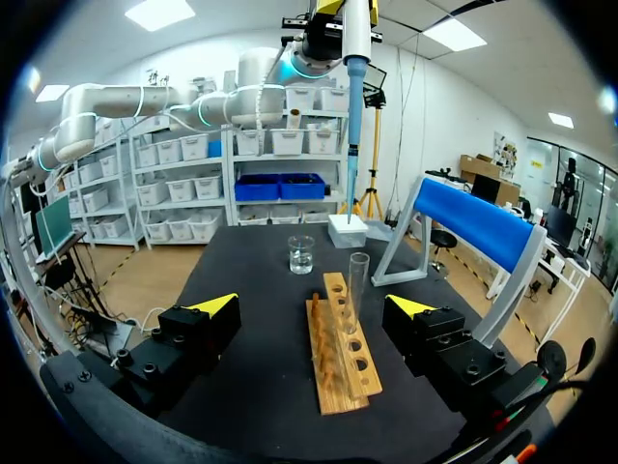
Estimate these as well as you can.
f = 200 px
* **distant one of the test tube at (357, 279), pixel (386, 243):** Pixel (386, 243)
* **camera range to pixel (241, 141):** 1667 millimeters
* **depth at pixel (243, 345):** 303 millimeters
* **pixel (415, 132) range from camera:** 2355 millimeters
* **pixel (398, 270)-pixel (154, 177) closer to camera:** Pixel (398, 270)
